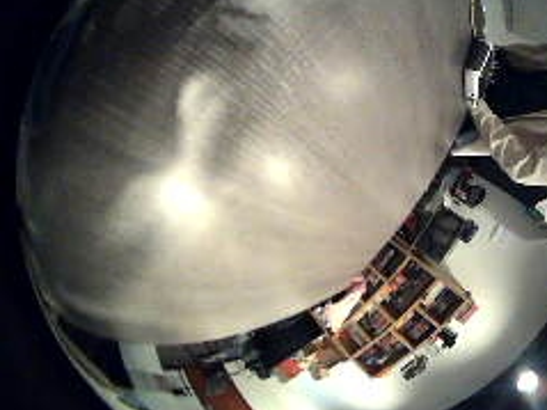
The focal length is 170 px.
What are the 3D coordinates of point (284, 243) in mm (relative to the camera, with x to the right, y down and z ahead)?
(12, 43, 192)

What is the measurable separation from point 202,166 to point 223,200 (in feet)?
0.099

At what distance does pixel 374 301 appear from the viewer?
157.6 centimetres

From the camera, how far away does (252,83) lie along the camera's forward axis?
0.086 metres

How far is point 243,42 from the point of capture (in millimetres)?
70

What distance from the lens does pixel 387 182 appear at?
22.6 cm

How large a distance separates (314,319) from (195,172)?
8.329 feet

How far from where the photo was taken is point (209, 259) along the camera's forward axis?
0.515ft

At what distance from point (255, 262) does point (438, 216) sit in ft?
6.238

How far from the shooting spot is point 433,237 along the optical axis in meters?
1.200

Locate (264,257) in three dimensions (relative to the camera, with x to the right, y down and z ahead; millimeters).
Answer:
(-11, 57, 190)

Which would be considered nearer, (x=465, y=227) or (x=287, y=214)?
(x=287, y=214)

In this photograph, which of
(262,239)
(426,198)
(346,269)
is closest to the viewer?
(262,239)

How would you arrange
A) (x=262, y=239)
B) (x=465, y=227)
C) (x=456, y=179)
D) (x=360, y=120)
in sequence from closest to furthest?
(x=360, y=120) → (x=262, y=239) → (x=465, y=227) → (x=456, y=179)

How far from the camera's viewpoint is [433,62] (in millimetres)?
113

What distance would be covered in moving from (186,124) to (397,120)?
0.700 ft

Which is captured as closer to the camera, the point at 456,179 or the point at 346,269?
the point at 346,269

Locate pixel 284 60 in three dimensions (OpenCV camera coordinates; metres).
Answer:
(0.001, -0.086, 0.083)

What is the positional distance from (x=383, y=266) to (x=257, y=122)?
2.065 metres

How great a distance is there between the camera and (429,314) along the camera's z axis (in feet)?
3.578

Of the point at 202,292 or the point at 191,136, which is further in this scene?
the point at 202,292

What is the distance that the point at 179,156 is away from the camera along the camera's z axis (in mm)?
97

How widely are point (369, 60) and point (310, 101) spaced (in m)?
0.070
